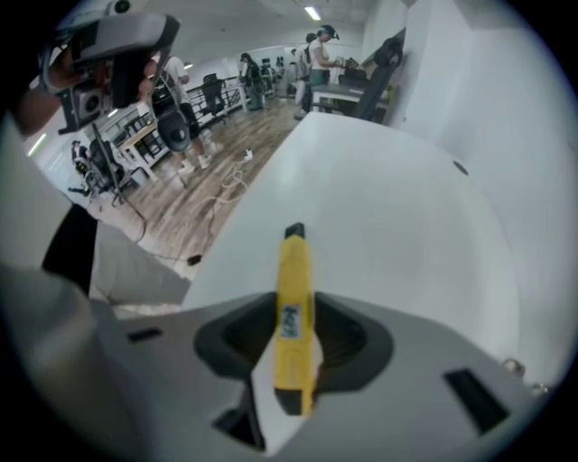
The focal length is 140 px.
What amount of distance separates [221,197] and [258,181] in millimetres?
1398

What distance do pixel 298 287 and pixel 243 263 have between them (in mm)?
58

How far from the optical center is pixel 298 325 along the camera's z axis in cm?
9.5

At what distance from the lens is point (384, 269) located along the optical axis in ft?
0.390

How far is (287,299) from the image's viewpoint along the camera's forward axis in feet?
0.339

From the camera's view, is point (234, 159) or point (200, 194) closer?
point (200, 194)

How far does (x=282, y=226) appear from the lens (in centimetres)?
14.7

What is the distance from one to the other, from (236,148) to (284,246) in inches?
94.81

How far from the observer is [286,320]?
0.097m

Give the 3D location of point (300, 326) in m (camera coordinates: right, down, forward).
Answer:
(0.006, 0.080, 0.095)

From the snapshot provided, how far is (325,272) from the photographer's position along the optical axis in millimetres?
120

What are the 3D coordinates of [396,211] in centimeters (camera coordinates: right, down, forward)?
(13.9, -2.1, 15.6)

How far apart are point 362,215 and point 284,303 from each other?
130mm

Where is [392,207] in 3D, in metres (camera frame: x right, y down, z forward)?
(0.136, -0.027, 0.159)

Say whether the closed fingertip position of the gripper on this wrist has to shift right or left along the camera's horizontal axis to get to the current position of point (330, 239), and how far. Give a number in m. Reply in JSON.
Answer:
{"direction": "right", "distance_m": 0.046}

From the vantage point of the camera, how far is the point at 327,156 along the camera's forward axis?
21.7 centimetres

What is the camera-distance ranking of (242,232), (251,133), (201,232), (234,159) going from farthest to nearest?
(251,133)
(234,159)
(201,232)
(242,232)

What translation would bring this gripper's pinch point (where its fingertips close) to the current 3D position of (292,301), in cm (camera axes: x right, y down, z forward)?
(0.7, 0.8, -0.4)

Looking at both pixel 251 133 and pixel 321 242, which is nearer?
pixel 321 242

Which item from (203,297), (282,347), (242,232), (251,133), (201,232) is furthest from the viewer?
(251,133)

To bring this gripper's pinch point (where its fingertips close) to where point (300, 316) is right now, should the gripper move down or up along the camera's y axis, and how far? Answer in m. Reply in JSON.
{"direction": "down", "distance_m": 0.019}

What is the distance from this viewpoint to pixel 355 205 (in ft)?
0.527

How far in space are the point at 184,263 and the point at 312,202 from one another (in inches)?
51.36

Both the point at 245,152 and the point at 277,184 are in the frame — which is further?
the point at 245,152

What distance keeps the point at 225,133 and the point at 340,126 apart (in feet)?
10.240

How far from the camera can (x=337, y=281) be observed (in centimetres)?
11.5

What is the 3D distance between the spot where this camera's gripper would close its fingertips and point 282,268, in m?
0.019
